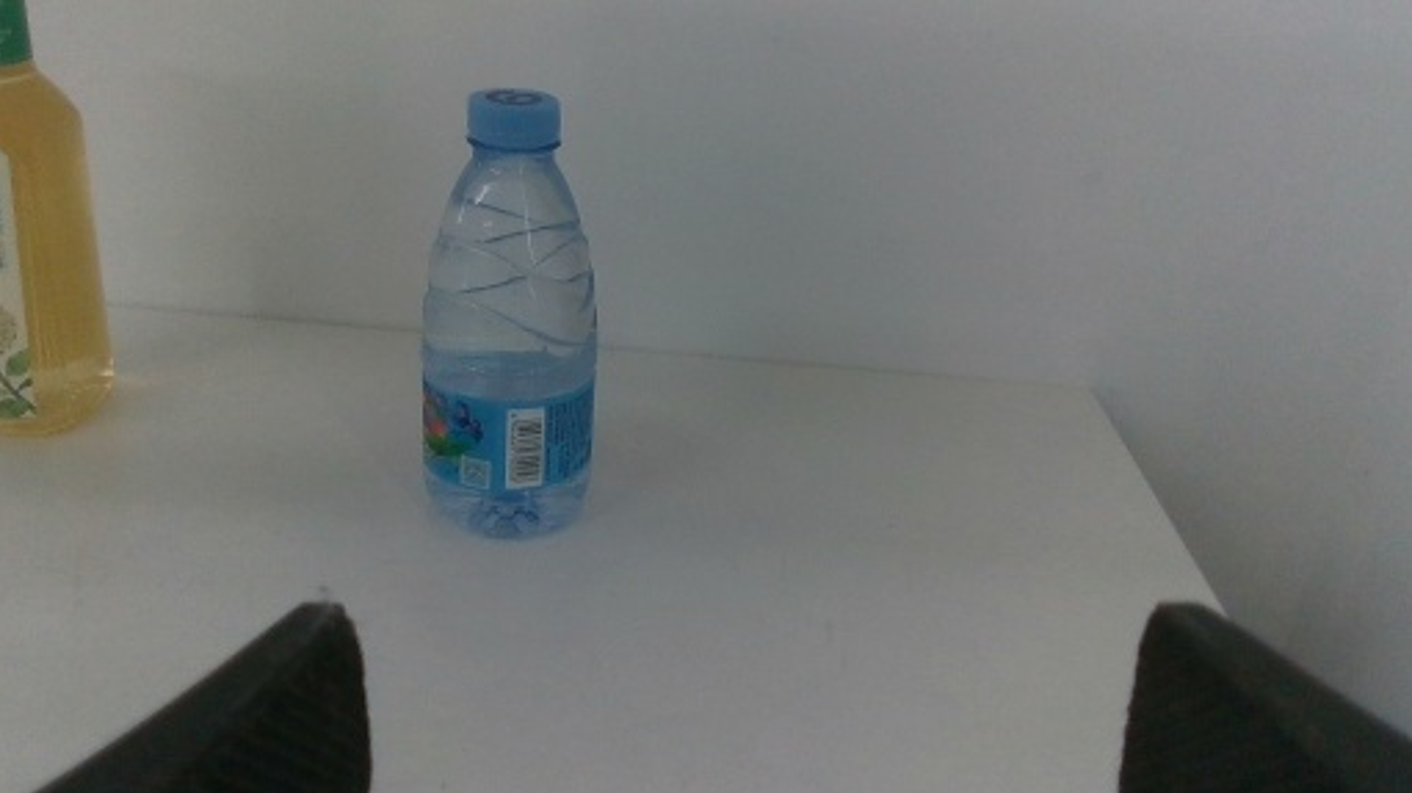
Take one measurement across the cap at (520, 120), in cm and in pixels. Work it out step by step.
Real size ≈ 3.1 cm
Endpoints: (468, 120), (559, 120)
Apparent size = 559 − 468 = 91 px
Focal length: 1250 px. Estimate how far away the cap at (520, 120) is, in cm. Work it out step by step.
Distance from the camera = focal length × real size ÷ apparent size = 1250 × 3.1 ÷ 91 = 42.6 cm
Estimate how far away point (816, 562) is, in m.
0.489
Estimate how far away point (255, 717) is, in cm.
9.3
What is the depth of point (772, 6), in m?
0.585
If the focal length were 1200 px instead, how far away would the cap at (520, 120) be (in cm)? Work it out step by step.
Distance from the camera = focal length × real size ÷ apparent size = 1200 × 3.1 ÷ 91 = 40.9 cm
